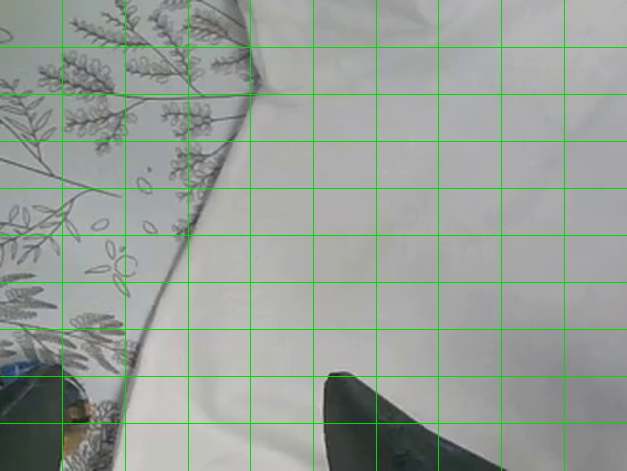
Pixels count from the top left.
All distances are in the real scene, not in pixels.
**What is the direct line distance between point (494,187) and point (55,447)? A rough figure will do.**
23 cm.

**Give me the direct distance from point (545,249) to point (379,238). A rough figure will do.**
9 cm.

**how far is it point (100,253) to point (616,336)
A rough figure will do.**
26 cm.

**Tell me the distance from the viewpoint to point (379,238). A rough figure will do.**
30 cm.

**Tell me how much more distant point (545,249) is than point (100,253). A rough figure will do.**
9 cm.

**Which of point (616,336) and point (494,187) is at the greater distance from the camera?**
Point (616,336).

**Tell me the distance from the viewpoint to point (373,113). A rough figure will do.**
29 cm.

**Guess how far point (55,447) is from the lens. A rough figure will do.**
14 cm.

